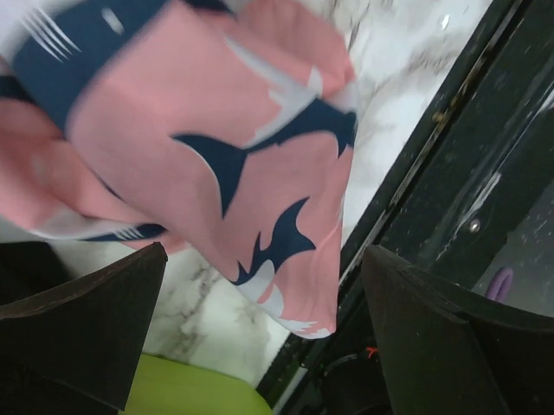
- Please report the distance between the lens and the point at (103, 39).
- 4.2 in.
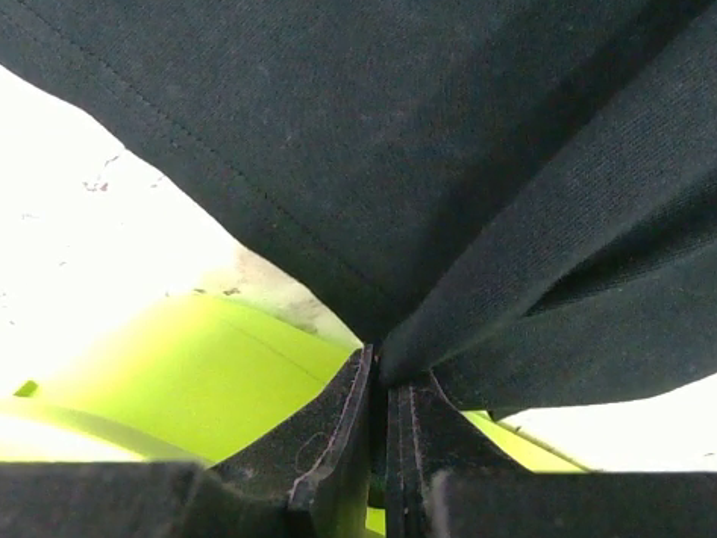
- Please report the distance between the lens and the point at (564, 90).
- 5.4 in.
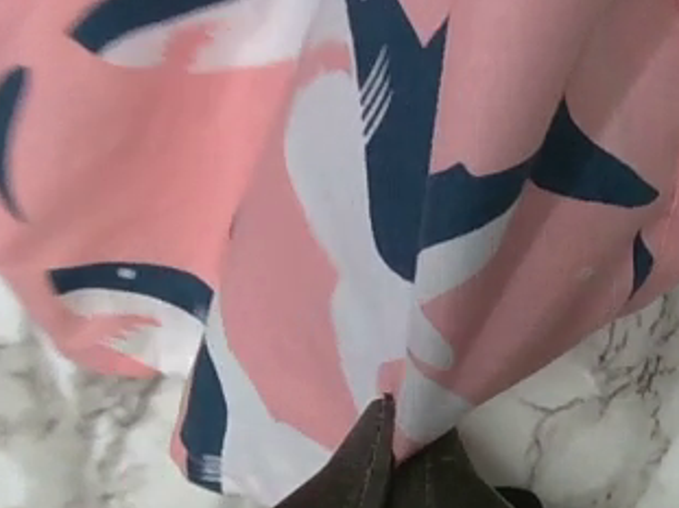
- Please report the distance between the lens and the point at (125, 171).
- 11.1 in.
